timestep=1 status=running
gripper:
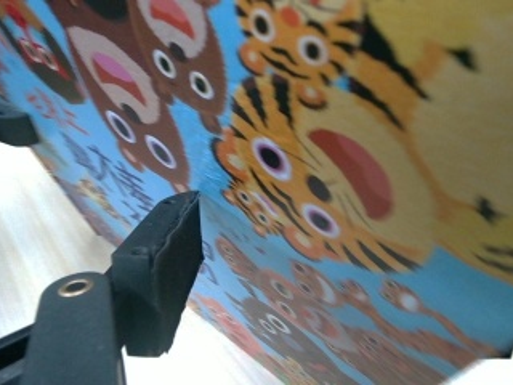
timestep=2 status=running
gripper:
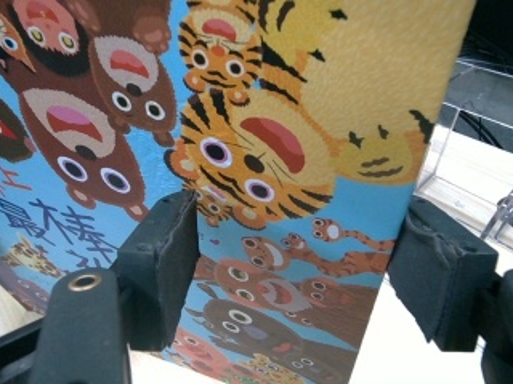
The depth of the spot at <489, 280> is 7.2 centimeters.
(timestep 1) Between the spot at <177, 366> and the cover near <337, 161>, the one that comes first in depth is the cover near <337, 161>.
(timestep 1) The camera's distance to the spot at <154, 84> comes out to 9.9 centimeters.
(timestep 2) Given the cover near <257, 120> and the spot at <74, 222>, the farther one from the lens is the spot at <74, 222>.
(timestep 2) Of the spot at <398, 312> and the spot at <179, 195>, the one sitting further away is the spot at <398, 312>.
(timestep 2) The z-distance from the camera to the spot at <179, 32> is 6.9 centimeters.
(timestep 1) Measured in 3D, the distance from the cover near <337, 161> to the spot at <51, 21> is 10.1 centimeters.
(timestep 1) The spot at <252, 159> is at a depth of 9.1 centimeters.
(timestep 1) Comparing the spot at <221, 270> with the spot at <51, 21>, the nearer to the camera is the spot at <51, 21>.
